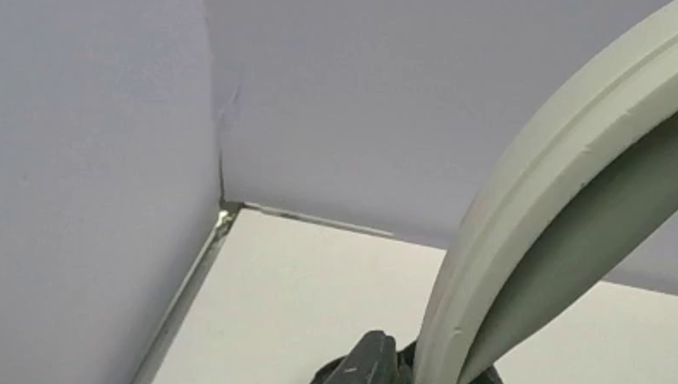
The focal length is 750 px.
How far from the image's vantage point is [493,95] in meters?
0.76

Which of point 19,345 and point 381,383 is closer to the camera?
point 381,383

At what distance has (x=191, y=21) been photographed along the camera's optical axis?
77.2 centimetres

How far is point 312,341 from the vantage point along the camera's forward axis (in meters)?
0.79

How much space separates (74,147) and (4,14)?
0.13 metres

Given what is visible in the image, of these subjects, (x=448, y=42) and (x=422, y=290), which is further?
(x=422, y=290)

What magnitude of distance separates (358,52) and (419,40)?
0.212 ft

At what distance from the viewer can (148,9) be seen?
686mm

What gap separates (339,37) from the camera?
77.0 cm

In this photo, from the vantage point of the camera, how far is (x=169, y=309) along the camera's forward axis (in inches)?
32.78

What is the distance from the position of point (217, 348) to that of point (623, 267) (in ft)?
1.57

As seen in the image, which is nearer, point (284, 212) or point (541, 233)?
point (541, 233)

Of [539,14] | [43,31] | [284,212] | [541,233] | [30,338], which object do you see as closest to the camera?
[541,233]

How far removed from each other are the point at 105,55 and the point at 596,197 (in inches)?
22.86

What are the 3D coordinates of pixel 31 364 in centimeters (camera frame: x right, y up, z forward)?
(-23.3, -13.3, 60.0)

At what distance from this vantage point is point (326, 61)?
2.608ft

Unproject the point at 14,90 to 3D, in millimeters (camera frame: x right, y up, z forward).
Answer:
(-206, 64, 525)

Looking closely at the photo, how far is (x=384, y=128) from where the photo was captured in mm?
827

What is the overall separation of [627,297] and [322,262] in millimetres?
365

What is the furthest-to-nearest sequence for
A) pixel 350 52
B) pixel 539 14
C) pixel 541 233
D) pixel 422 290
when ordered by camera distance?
pixel 422 290
pixel 350 52
pixel 539 14
pixel 541 233

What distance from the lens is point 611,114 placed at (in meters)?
0.09

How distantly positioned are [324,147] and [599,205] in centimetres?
77.1

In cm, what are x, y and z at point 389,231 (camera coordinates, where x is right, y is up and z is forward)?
(6.5, -4.9, 92.2)
